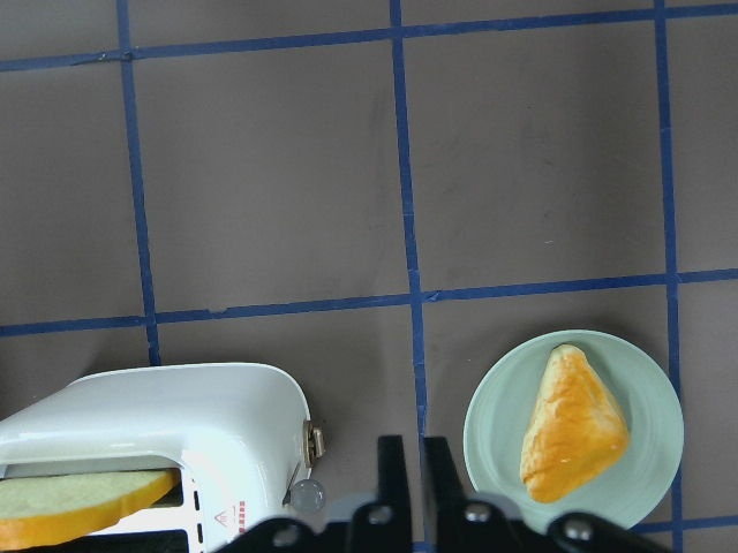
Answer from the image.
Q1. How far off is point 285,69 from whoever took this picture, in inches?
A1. 19.0 in.

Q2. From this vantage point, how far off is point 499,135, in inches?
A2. 19.2 in.

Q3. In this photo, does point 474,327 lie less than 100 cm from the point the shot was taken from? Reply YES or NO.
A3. YES.

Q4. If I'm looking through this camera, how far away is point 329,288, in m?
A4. 0.497 m.

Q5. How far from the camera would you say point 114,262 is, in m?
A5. 0.493 m.

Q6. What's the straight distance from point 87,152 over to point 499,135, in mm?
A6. 378 mm.

